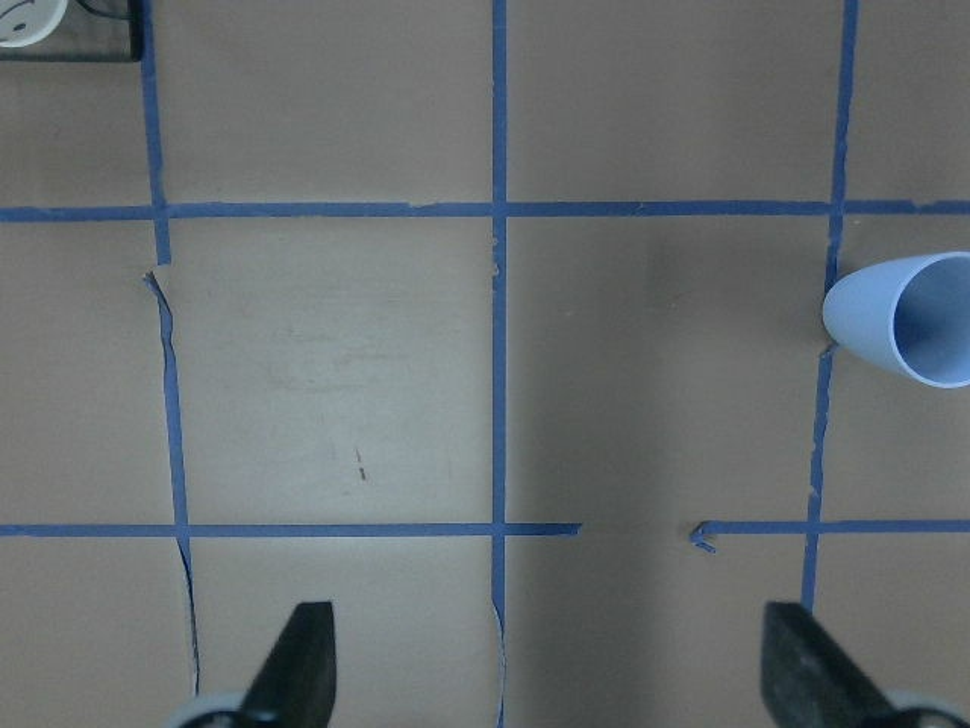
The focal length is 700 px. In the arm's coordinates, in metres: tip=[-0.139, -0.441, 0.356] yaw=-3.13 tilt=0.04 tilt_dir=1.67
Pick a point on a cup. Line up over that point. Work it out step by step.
Cup: pixel (914, 340)
Going straight down, the gripper lands at: (504, 373)
Error right in the picture ≈ 0.284 m
Error up in the picture ≈ 0.024 m
Picture right, in the arm's axes = (cos(yaw), sin(yaw)) = (cos(-3.13), sin(-3.13)) = (-1.000, -0.012)
Picture up, in the arm's axes = (-sin(yaw), cos(yaw)) = (0.012, -1.000)
Move = error right · picture right + error up · picture up = 0.284 · (-1.000, -0.012) + 0.024 · (0.012, -1.000) = (-0.284, -0.027) m
Target = tip + move = (-0.139, -0.441) + (-0.284, -0.027) = (-0.423, -0.468) m
Distance to move = √((-0.284)² + (-0.027)²) = 0.285 m
Already lined up (within 0.02 m)? 0.285 ≥ 0.02, so no
